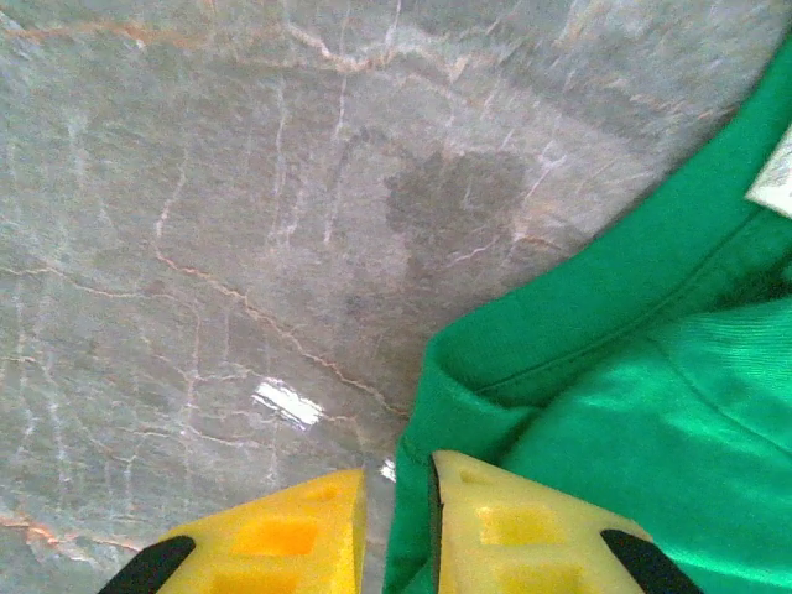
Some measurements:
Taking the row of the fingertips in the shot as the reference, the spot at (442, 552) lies below it.
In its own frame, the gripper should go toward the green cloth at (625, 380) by 4.5 cm right and 1.6 cm up.
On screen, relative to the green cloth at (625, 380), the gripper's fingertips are lower.
